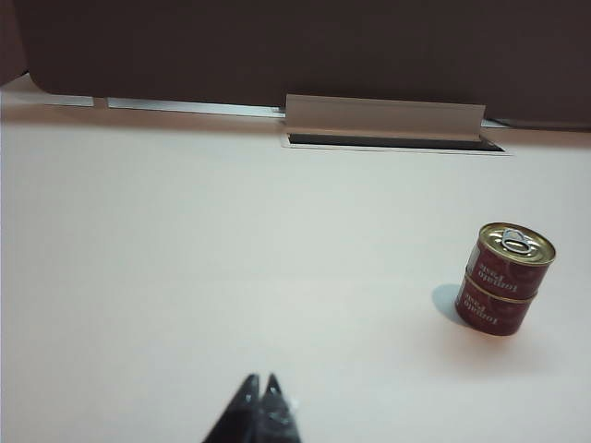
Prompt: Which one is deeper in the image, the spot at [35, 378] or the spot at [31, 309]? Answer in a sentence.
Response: Measured from the camera, the farther of the spot at [31, 309] and the spot at [35, 378] is the spot at [31, 309].

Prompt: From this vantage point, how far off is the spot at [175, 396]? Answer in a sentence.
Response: Looking through the camera, the spot at [175, 396] is about 26.1 centimetres away.

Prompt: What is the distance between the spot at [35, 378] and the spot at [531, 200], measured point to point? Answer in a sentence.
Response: Taking depth into account, the spot at [35, 378] and the spot at [531, 200] are 56.8 centimetres apart.

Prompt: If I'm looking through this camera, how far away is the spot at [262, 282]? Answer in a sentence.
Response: The spot at [262, 282] sits 36.2 centimetres from the camera.

